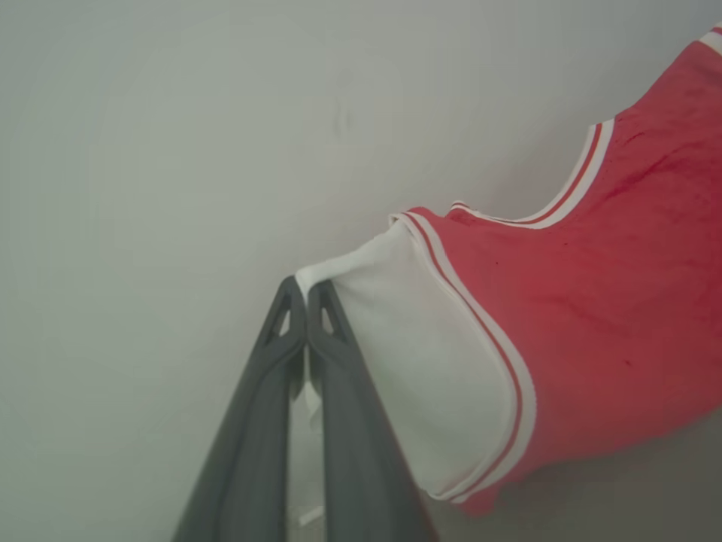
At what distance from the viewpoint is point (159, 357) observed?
0.34 meters

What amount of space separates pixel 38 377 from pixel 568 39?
1.870 feet

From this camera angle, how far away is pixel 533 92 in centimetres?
34.6

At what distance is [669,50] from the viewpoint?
0.38 metres

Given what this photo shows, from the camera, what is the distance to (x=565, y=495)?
265mm

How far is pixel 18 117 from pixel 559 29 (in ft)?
1.45

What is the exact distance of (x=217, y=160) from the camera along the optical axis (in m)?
0.28

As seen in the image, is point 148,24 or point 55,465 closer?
point 148,24

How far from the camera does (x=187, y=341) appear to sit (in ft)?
1.11

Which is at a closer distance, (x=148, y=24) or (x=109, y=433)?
(x=148, y=24)

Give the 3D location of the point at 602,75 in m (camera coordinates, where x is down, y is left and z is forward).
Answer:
(-0.188, -0.232, 0.363)

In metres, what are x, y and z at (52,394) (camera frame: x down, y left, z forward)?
(0.116, 0.289, 0.315)

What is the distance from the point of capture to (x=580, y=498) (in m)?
0.26

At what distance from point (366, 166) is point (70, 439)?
396 millimetres

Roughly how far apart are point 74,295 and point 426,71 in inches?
13.81

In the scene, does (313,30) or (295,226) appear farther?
(295,226)

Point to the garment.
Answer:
[633,300]

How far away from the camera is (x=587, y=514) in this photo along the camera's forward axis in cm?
25.4
